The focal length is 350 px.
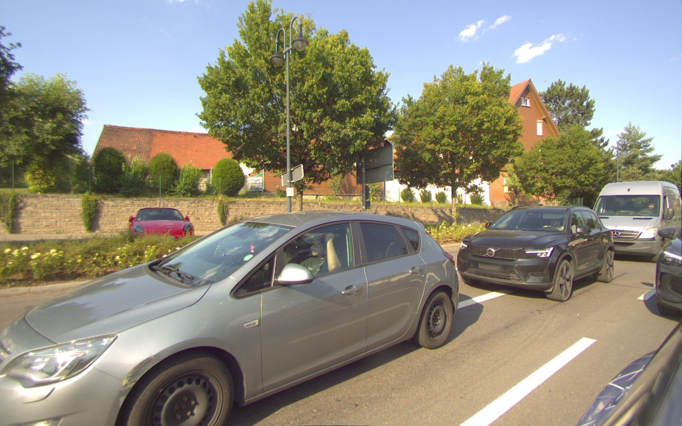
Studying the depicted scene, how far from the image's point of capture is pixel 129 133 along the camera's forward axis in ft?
129

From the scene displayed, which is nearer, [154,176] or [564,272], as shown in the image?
[564,272]

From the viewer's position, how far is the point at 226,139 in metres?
13.1

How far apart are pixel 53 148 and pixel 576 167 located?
29.4 metres

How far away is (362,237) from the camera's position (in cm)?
334

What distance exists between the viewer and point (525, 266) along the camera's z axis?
5.83m

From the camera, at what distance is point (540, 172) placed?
77.2ft

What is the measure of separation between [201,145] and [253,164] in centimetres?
3099

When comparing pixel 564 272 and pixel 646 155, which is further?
pixel 646 155

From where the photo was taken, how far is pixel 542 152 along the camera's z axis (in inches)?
925

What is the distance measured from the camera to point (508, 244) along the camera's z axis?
6007 millimetres

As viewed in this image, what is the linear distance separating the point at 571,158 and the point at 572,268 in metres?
20.7

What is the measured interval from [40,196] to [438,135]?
19826mm

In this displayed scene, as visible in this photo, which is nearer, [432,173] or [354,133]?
[354,133]

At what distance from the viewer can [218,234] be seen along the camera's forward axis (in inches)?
145

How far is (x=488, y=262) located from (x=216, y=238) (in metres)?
4.77

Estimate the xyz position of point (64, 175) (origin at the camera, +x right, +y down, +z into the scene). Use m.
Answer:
(-15.24, -1.79, 19.74)

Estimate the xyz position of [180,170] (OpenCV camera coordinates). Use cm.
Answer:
(-959, -229, 2174)

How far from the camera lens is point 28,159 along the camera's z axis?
21.8 metres

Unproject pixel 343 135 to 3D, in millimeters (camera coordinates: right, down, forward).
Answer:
(243, -2386, 11930)

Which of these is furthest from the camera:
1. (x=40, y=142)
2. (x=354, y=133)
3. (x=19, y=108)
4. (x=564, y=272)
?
(x=40, y=142)

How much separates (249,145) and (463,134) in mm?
12387

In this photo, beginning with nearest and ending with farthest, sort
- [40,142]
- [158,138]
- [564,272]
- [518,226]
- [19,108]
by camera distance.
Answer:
1. [564,272]
2. [518,226]
3. [19,108]
4. [40,142]
5. [158,138]
